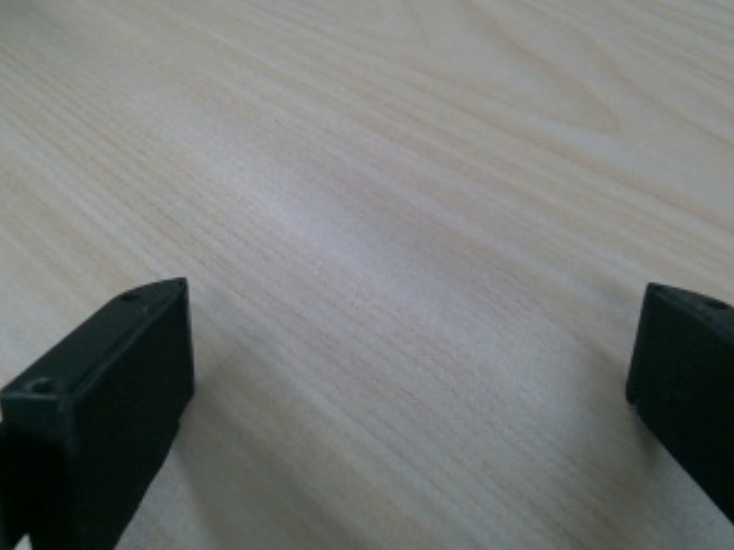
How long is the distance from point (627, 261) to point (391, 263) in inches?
2.01

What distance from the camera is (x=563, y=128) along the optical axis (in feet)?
0.438

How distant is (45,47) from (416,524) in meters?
0.154

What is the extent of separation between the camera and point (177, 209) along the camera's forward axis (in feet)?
0.397

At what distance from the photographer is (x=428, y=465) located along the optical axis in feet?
0.318

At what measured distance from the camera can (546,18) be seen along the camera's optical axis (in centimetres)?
15.2

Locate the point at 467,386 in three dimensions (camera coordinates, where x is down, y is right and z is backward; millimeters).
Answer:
(21, 19, -104)

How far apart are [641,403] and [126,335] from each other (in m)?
0.087

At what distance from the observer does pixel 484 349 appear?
0.351ft

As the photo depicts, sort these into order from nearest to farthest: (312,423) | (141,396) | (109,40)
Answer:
1. (141,396)
2. (312,423)
3. (109,40)

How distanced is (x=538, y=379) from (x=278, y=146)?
8.0 cm

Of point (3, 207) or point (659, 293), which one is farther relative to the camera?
point (3, 207)

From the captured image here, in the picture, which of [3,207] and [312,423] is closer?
[312,423]

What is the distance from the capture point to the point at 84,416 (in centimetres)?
5.5

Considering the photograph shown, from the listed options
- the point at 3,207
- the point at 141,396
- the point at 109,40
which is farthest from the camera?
the point at 109,40

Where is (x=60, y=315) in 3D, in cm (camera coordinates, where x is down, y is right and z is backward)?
(0.8, -6.3, -10.9)

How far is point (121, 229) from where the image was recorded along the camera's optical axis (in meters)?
0.119

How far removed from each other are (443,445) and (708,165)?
0.094 metres

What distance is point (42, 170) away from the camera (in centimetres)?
12.6

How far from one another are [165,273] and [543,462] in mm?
84

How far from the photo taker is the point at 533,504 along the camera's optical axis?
0.309 ft

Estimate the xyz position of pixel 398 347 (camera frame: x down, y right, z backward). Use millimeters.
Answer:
(14, 6, -107)

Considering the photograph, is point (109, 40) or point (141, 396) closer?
point (141, 396)
